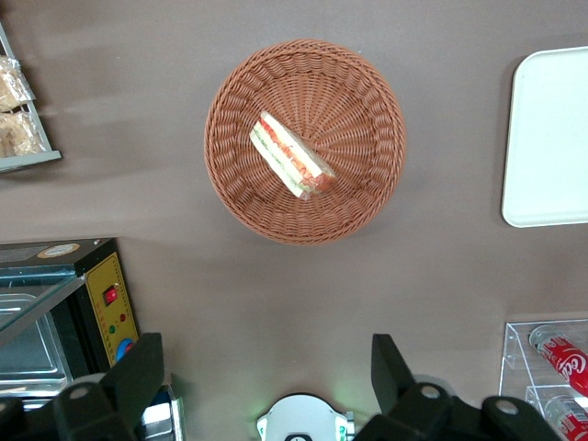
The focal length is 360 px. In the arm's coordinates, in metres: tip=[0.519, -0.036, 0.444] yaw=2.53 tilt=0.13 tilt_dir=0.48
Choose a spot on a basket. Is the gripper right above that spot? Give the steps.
Basket: at (317, 86)
Where the gripper would land: (300, 198)
Gap right in the image ≈ 0.020 m
Gap up in the image ≈ 0.145 m
Image right, in the arm's axes = (cos(yaw), sin(yaw)) = (cos(2.53), sin(2.53)) = (-0.819, 0.574)
Image up, in the arm's axes = (-sin(yaw), cos(yaw)) = (-0.574, -0.819)
Move = gap right * image right + gap up * image up = 0.020 * (-0.819, 0.574) + 0.145 * (-0.574, -0.819) = (-0.100, -0.107) m
New position = tip + move = (0.519, -0.036) + (-0.100, -0.107) = (0.419, -0.143) m
Distance to move = sqrt((-0.100)^2 + (-0.107)^2) = 0.146 m
Lined up (within 0.02 m)? 0.146 >= 0.02, so no
